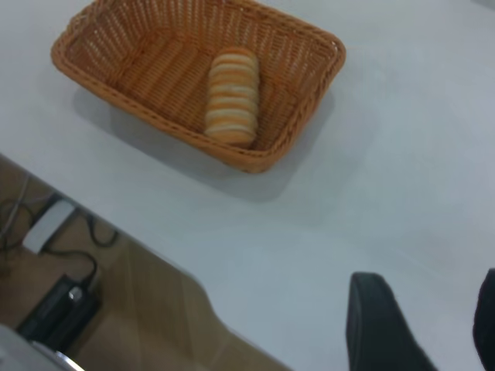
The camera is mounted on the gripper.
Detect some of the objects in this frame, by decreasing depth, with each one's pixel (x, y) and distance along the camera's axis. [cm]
1. white power adapter: [57, 214], 144.1 cm
2. black power adapter: [64, 312], 128.5 cm
3. brown wicker basket: [151, 59], 62.5 cm
4. bread loaf: [232, 106], 53.8 cm

